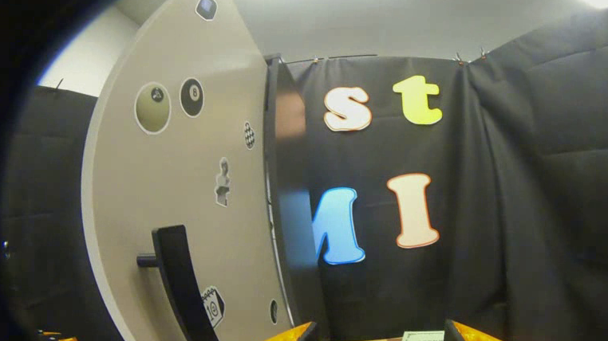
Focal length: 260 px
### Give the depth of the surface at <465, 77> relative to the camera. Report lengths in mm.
942

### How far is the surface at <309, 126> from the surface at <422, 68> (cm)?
61.5

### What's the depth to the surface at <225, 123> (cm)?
32.1

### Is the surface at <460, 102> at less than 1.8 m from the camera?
yes

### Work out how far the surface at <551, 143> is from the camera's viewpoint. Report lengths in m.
0.493

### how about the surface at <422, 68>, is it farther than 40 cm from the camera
yes

